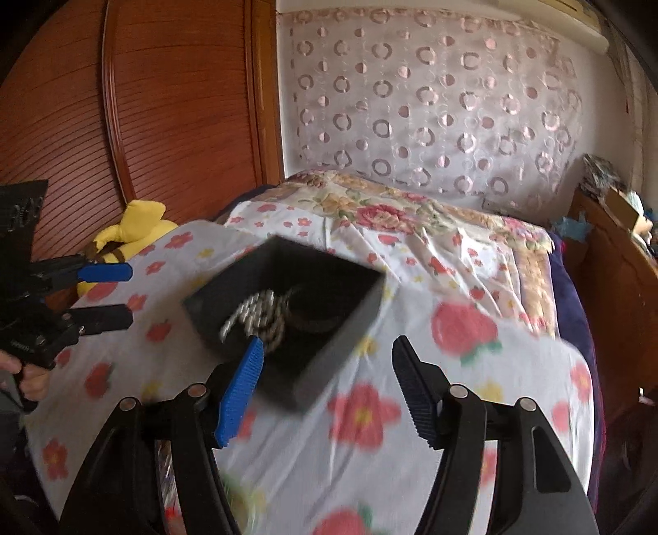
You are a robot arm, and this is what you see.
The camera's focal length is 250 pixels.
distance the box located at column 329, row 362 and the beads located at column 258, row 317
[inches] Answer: ~4.0 in
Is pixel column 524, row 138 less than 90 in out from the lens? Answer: Yes
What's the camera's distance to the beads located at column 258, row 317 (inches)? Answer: ~9.4 in
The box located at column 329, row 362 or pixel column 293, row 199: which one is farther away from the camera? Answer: Pixel column 293, row 199
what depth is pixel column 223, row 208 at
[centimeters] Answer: ~107.5 cm
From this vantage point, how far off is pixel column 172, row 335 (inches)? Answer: ~9.0 in
